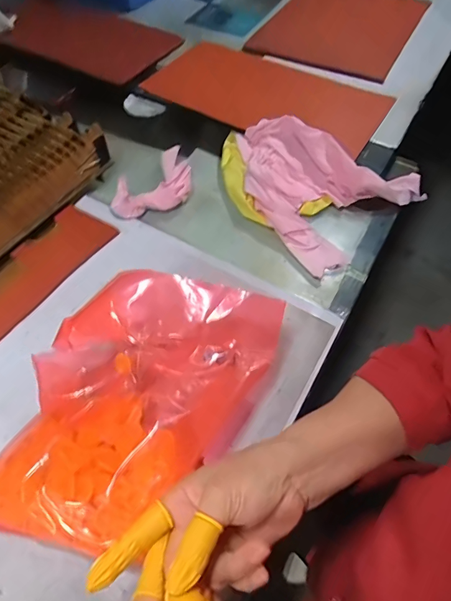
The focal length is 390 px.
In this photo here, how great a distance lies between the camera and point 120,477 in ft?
1.097

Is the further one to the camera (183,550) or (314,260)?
(314,260)

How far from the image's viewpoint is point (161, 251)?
1.702 ft

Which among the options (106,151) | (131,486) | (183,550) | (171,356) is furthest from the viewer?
(106,151)

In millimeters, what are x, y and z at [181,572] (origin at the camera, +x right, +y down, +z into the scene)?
(-24, 152, 215)

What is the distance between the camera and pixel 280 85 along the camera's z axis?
2.588 ft

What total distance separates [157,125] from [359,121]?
1.318ft

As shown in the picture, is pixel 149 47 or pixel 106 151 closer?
pixel 106 151

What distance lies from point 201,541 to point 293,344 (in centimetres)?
25.0

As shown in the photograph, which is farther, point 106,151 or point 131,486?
point 106,151

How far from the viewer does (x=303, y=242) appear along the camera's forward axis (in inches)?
20.47

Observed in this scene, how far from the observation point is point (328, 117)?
2.633 ft

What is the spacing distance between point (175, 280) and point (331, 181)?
32.1 centimetres

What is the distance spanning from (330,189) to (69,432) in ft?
1.538

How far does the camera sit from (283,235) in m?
0.528

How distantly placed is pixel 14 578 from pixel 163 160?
54.2 centimetres

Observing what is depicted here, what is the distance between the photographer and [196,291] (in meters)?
0.385

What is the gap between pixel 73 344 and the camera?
0.361 meters

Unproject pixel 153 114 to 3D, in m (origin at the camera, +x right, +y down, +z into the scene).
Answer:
(-0.128, -0.331, 0.690)

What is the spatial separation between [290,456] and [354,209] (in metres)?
0.415

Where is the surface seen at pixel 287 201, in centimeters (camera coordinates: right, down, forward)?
(8.6, -13.8, 53.9)

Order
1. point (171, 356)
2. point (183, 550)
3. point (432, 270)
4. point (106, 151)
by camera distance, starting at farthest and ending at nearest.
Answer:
point (432, 270), point (106, 151), point (171, 356), point (183, 550)

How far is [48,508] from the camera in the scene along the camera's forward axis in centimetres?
30.4
